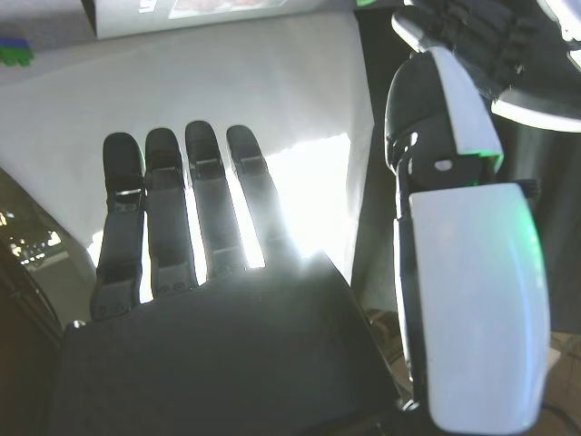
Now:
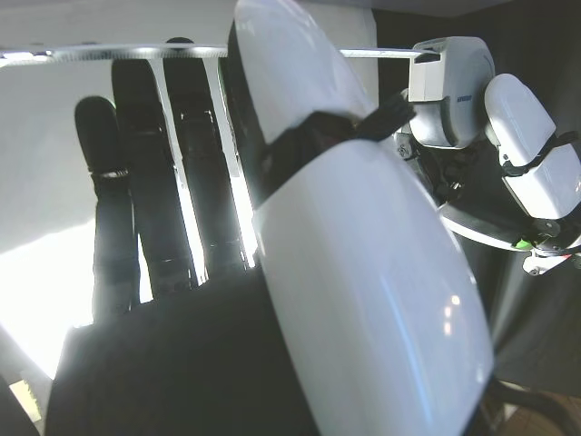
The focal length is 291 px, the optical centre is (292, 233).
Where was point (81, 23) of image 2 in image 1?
[128, 65]
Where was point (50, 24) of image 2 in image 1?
[107, 70]
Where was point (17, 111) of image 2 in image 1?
[91, 135]
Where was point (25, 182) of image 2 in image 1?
[100, 186]
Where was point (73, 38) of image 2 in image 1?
[123, 77]
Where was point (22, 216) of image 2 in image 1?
[99, 211]
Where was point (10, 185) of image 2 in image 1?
[90, 189]
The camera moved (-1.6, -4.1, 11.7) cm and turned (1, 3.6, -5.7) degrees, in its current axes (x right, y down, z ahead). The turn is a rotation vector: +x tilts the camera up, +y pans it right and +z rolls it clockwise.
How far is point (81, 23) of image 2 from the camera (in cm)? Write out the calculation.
Match in image 1: (128, 65)
Lens distortion: too large to triangulate
Depth ≈ 31.5 cm
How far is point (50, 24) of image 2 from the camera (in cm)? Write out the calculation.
Match in image 1: (107, 70)
Lens distortion: too large to triangulate
Depth ≈ 29.8 cm
